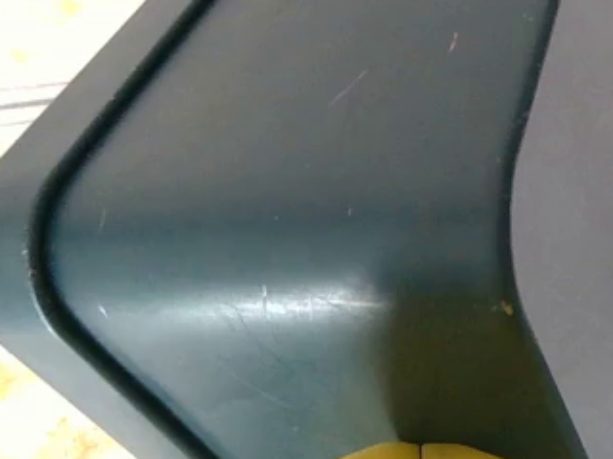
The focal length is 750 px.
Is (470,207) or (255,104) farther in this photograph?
(255,104)

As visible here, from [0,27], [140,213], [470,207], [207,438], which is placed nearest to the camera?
[470,207]

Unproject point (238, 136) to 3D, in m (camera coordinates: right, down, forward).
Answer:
(-0.008, -0.011, 0.091)

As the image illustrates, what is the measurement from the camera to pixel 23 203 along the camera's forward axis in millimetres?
96

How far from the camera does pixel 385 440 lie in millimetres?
93

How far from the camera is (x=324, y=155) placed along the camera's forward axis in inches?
3.21

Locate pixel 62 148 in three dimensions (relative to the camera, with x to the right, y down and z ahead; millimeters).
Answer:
(-31, -11, 102)

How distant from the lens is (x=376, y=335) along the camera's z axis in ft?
0.252

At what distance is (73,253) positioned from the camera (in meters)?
0.092

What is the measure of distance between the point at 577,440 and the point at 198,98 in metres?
0.065

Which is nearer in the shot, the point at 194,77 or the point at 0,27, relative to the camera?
the point at 194,77

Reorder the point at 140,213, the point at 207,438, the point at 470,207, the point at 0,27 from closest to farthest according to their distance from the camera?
the point at 470,207
the point at 140,213
the point at 207,438
the point at 0,27

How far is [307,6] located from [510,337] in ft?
0.200

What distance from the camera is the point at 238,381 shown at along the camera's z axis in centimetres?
9.3

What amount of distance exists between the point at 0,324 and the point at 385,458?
0.165 feet

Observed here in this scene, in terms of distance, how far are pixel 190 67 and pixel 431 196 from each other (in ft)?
0.168

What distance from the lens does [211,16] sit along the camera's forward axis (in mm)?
119

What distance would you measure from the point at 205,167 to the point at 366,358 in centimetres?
2.9

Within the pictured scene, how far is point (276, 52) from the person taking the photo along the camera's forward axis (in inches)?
4.03

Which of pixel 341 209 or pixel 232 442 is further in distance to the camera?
pixel 232 442

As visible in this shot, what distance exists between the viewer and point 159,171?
9.2cm

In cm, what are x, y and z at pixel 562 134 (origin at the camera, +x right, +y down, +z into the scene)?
(3.2, -1.2, 9.0)

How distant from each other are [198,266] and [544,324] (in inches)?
1.49
